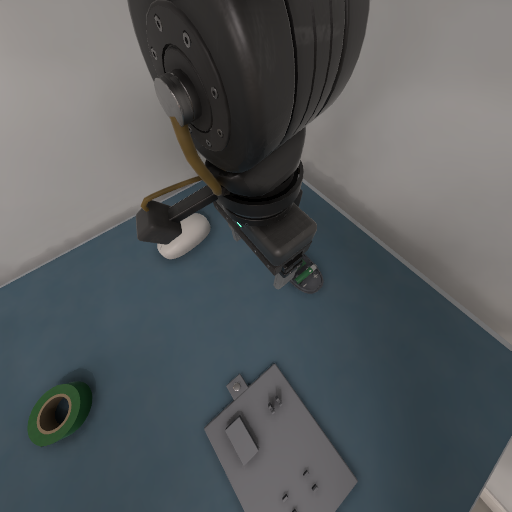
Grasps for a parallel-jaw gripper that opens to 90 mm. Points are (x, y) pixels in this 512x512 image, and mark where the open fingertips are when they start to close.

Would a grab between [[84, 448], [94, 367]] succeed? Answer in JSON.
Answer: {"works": false, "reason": "slips"}

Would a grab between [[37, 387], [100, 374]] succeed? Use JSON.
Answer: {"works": false, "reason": "slips"}

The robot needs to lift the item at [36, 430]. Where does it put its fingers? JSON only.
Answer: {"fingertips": [[60, 450], [68, 374]]}

